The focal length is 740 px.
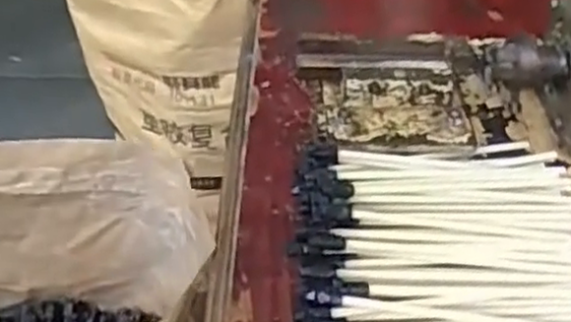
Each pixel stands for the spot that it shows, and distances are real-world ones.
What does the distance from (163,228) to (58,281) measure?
147mm

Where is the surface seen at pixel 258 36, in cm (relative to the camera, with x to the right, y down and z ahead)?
(-2.8, -12.8, 76.3)

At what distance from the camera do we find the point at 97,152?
58.9cm

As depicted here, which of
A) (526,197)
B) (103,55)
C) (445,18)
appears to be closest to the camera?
(526,197)

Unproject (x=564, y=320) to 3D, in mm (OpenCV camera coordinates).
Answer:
(182, 104, 485)

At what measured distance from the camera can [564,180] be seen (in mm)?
569

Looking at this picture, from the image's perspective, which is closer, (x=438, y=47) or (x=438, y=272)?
(x=438, y=272)

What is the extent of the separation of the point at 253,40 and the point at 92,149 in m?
0.238

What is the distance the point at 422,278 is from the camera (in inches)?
19.76

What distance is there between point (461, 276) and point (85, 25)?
0.761 m

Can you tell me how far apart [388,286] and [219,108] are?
623 mm

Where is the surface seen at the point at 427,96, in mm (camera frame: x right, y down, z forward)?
(117, -53, 604)

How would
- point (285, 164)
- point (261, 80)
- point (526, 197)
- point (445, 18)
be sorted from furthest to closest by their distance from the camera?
point (445, 18)
point (261, 80)
point (285, 164)
point (526, 197)

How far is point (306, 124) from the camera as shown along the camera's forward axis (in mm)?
651

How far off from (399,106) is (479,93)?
0.358 feet

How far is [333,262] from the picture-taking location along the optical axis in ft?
1.652

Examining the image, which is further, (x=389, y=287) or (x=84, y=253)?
(x=84, y=253)

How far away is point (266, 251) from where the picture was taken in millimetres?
544

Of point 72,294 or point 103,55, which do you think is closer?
point 72,294

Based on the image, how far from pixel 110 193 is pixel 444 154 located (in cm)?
27.8

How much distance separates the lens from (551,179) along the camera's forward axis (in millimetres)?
566

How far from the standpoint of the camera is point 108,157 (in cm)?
59.2

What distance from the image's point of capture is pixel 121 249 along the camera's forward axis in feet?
2.307
